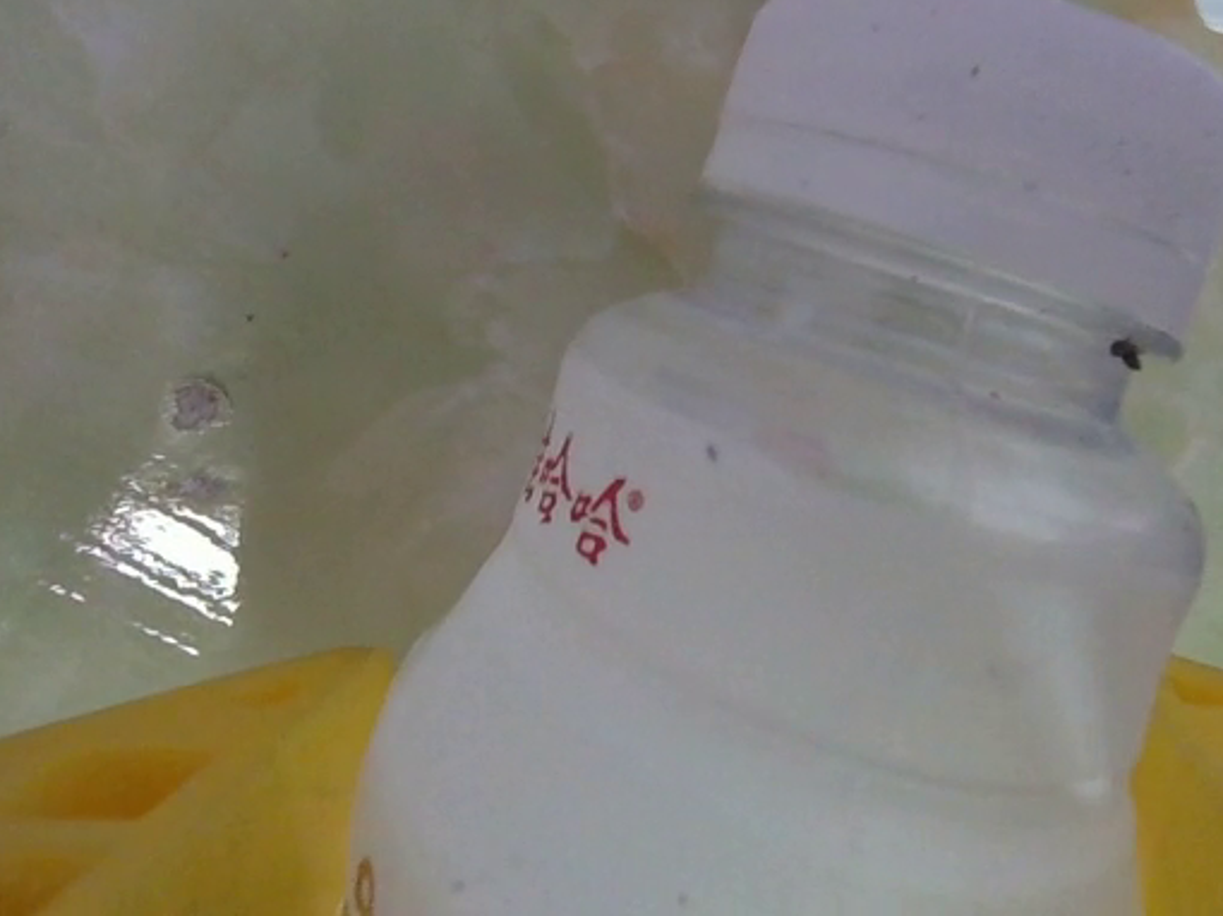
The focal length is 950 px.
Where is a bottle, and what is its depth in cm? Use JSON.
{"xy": [806, 641], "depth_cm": 6.5}
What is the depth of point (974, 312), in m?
0.070
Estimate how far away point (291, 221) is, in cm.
9.8
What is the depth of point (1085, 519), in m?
0.068
